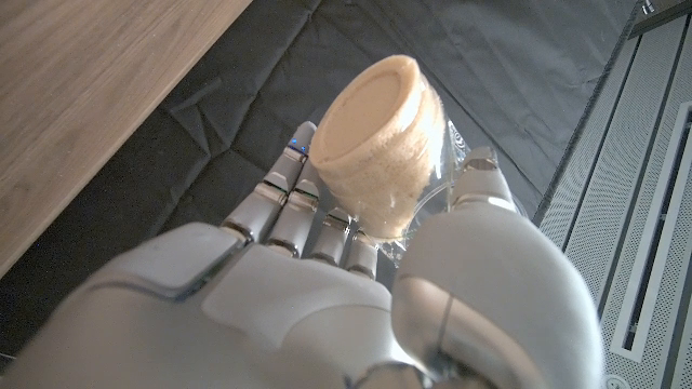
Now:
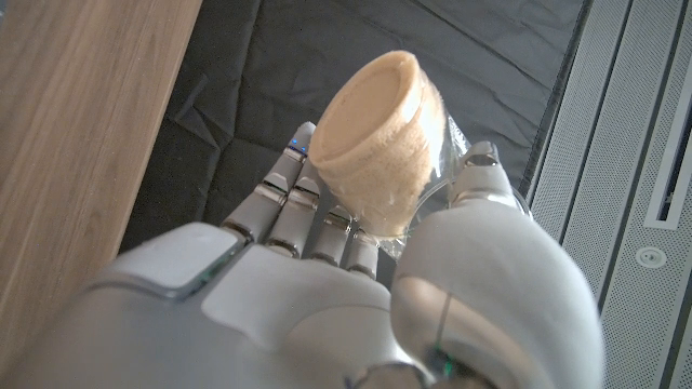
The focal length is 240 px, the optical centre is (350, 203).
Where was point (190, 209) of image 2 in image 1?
[152, 211]
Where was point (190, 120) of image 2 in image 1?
[188, 117]
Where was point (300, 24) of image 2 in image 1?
[330, 64]
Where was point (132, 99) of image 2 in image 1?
[128, 73]
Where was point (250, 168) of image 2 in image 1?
[239, 184]
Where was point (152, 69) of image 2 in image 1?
[165, 52]
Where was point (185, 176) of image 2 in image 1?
[160, 173]
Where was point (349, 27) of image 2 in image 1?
hidden
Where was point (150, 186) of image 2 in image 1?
[114, 172]
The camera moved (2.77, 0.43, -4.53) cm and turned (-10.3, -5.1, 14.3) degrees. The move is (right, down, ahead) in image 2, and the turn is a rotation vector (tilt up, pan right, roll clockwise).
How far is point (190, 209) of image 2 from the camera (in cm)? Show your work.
Match in image 1: (152, 211)
Lens distortion: small
With the camera's turn undone = (152, 211) rotated by (10.3, 5.1, -14.3) degrees = (189, 212)
Parallax in y = 212 − 209 = 3 px, too small to triangulate
Depth by eye ≈ 45.9 cm
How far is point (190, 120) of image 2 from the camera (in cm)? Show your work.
Match in image 1: (188, 117)
Lens distortion: small
With the camera's turn undone = (188, 117) rotated by (10.3, 5.1, -14.3) degrees = (187, 114)
Parallax in y = 114 − 120 = -6 px, too small to triangulate
Depth by eye ≈ 44.1 cm
